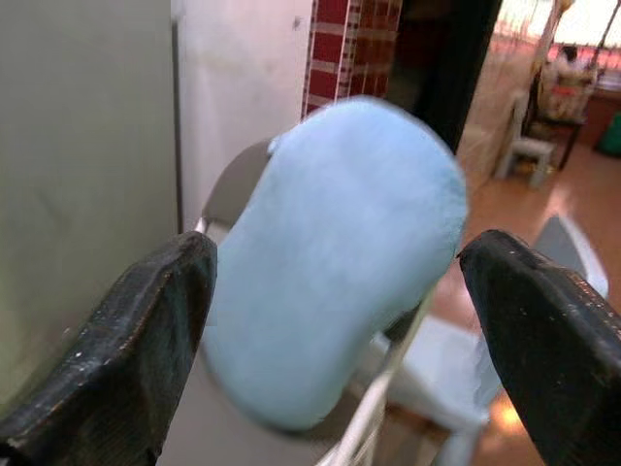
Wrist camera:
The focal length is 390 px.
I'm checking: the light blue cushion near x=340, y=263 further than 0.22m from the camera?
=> Yes
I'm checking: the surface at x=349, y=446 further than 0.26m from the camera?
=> Yes
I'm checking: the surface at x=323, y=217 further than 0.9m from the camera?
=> No
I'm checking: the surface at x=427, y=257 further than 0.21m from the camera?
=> Yes
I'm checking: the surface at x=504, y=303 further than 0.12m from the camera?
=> No
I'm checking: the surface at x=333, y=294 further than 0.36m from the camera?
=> Yes
